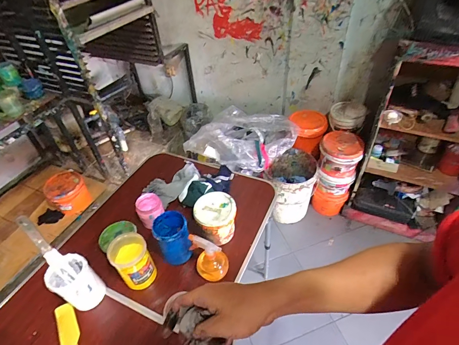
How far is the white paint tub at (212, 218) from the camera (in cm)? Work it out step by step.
Edge pixels: (218, 191), (218, 245)
True span ~ 17.3 cm
Span in the image = 245 - 191 = 54 px
Focal length ~ 290 px
Depth = focal length * true span / span in the image = 290 * 17.3 / 54 = 92.9 cm
